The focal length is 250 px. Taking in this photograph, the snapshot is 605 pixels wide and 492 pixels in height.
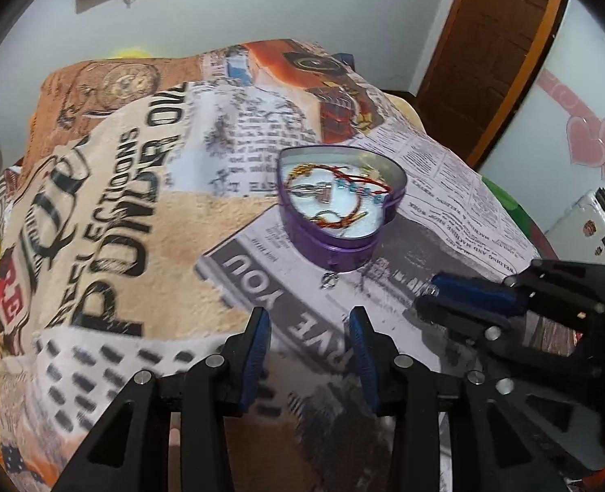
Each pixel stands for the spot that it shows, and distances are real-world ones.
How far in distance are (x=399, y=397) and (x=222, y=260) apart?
0.417ft

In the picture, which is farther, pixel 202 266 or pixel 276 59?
pixel 276 59

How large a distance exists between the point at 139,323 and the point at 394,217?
0.625 ft

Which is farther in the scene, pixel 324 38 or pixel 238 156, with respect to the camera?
pixel 324 38

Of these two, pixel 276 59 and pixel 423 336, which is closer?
pixel 423 336

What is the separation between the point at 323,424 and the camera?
9.2 cm

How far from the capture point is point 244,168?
0.663 ft

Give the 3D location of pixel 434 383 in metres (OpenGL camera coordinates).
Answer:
(0.041, -0.043, -0.062)

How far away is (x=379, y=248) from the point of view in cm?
17.2

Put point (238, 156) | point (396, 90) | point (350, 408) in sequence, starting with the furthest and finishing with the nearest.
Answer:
1. point (396, 90)
2. point (238, 156)
3. point (350, 408)

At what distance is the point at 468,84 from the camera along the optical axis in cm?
120.6

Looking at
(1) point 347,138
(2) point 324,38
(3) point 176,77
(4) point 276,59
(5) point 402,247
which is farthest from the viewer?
(2) point 324,38

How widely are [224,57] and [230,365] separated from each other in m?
0.692

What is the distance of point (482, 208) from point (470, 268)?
10.5 cm

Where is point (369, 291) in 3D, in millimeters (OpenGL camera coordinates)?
(42, -28, -150)

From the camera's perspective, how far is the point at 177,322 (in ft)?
0.377

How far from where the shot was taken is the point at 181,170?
16.7 centimetres

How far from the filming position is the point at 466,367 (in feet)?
0.377

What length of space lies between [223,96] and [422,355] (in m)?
0.280

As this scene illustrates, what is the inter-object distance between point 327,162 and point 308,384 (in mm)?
156

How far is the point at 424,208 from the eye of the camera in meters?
0.200

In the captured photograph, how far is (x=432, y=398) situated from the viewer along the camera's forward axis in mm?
55

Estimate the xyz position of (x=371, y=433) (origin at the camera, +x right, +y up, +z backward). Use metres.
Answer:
(0.034, -0.092, -0.094)
